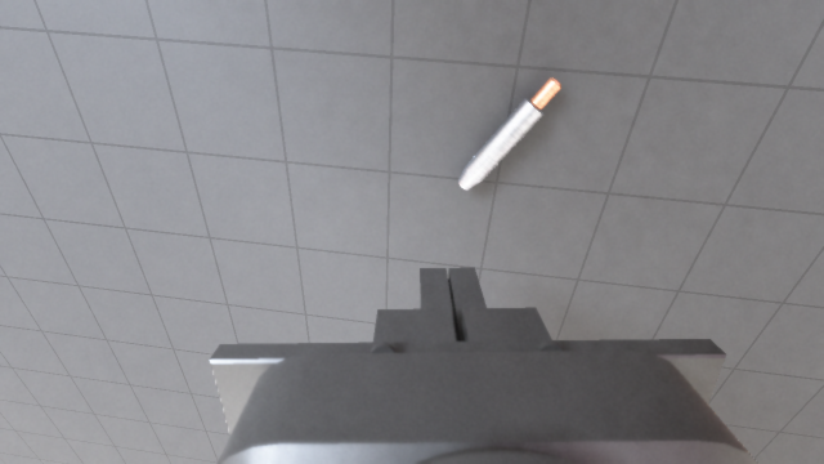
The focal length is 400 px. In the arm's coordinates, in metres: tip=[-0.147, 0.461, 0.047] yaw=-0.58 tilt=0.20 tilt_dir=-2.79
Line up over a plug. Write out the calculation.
Plug: pixel (507, 135)
Where the gripper would land: (452, 203)
Offset right in the picture: about 0.020 m
Offset up in the picture: about 0.035 m
Picture right, in the arm's axes = (cos(yaw), sin(yaw)) = (cos(-0.58), sin(-0.58)) = (0.836, -0.548)
Picture up, in the arm's axes = (-sin(yaw), cos(yaw)) = (0.548, 0.836)
Move = offset right * picture right + offset up * picture up = 0.020 * (0.836, -0.548) + 0.035 * (0.548, 0.836) = (0.036, 0.018) m
New position = tip + move = (-0.147, 0.461) + (0.036, 0.018) = (-0.111, 0.479) m
Length of the move = sqrt(0.036^2 + 0.018^2) = 0.040 m
Lined up already (within 0.02 m)? 0.040 >= 0.02, so no
